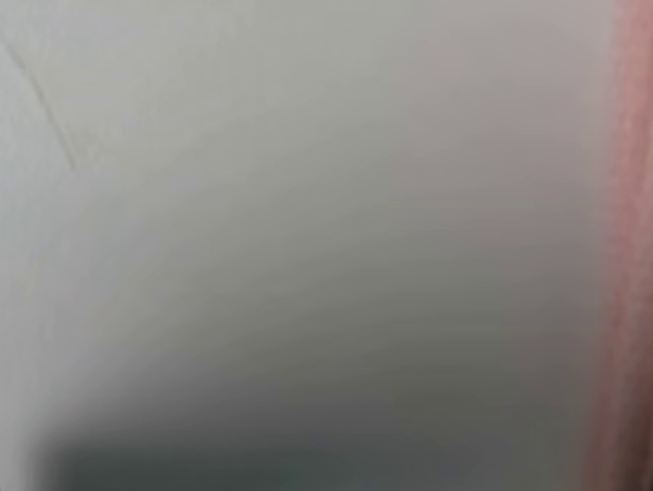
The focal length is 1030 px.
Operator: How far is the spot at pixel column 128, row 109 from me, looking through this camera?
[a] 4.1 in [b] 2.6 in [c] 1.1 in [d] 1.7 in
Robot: a
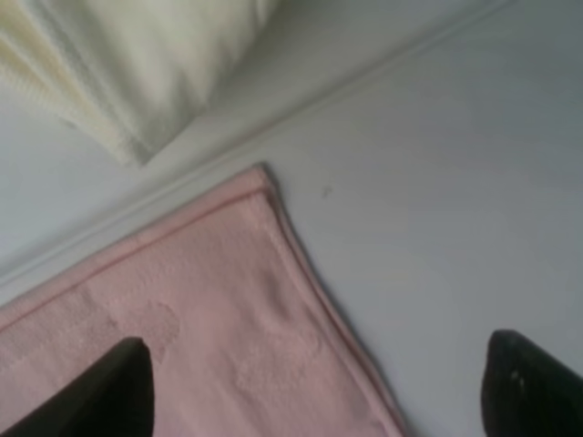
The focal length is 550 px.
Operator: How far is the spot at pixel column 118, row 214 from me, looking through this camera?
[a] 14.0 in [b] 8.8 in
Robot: b
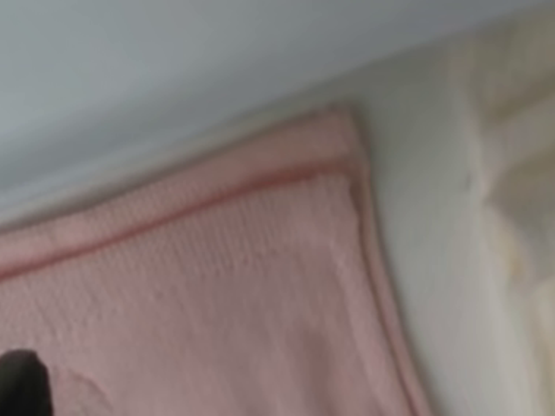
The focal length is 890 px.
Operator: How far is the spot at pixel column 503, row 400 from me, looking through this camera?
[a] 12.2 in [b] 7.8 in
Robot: b
